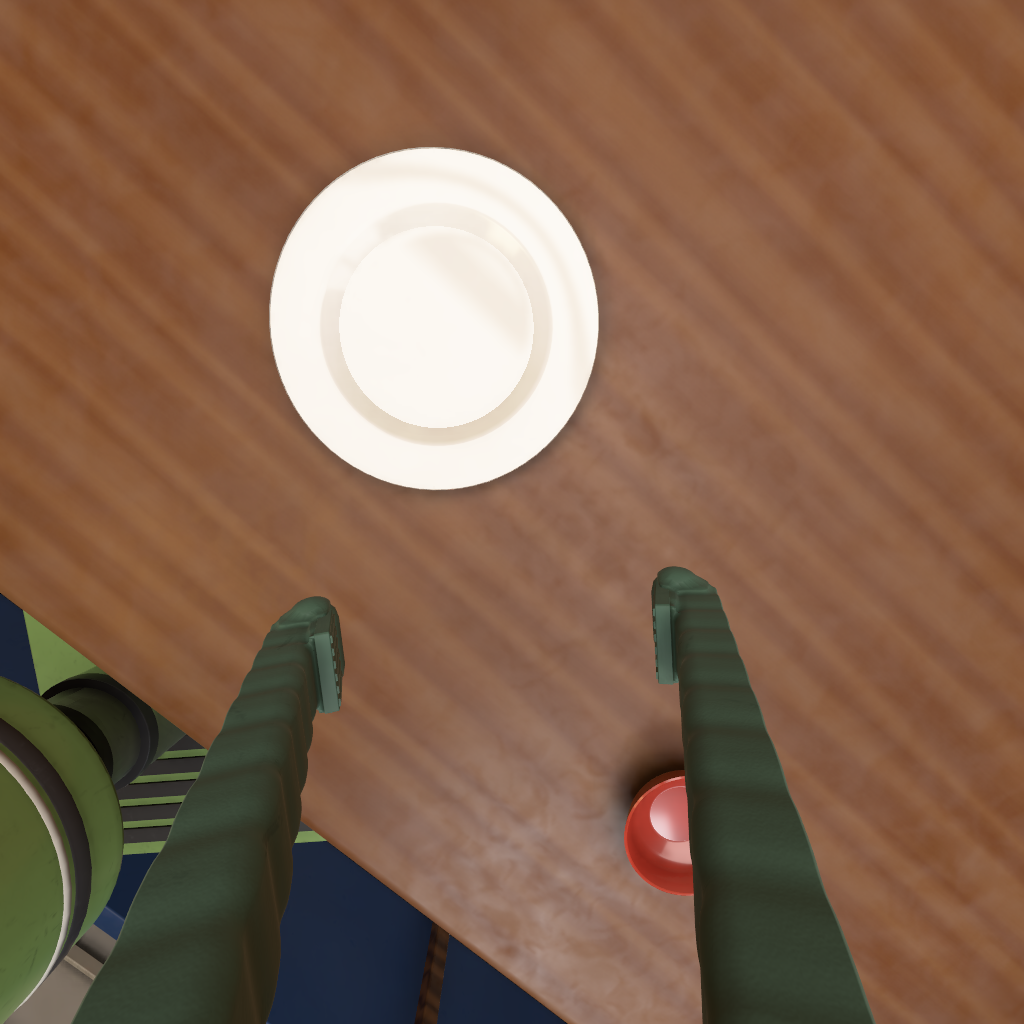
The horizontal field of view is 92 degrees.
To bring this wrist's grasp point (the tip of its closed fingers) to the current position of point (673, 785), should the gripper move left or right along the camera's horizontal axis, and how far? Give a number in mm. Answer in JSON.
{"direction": "right", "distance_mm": 163}

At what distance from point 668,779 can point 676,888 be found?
0.112 m

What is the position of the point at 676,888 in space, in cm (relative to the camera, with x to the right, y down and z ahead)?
(15.4, 35.2, 45.6)

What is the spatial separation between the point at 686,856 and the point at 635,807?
0.094m

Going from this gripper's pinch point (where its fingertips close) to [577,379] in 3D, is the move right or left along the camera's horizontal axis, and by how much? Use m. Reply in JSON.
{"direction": "right", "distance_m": 0.063}

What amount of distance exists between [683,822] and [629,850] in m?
0.064

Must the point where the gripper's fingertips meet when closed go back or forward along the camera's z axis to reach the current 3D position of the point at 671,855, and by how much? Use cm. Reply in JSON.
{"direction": "forward", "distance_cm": 24.8}

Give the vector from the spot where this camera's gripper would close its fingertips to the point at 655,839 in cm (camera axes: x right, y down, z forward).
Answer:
(14.7, 26.8, 24.8)

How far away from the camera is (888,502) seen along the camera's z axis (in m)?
0.445

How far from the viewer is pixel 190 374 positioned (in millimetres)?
438

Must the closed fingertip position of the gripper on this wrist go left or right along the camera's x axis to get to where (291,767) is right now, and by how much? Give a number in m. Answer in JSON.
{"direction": "left", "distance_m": 0.048}

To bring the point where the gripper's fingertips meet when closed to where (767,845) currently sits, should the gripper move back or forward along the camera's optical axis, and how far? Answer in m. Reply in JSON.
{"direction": "back", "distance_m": 0.152}

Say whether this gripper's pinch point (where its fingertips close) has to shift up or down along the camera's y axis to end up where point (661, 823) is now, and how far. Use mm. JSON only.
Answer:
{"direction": "down", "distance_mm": 252}

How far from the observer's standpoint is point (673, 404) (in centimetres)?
43.7

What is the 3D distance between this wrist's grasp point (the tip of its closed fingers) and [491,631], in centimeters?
24.3

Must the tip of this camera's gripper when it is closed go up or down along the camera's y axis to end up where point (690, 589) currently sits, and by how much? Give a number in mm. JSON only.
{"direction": "up", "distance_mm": 20}

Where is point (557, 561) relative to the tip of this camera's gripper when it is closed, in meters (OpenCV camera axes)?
(0.049, -0.006, 0.226)

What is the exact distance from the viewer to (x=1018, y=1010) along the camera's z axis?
1.651 feet

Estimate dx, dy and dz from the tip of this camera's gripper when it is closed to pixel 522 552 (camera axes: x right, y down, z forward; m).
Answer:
(0.017, -0.014, 0.226)

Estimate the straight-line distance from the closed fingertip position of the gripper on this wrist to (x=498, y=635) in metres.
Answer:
0.244
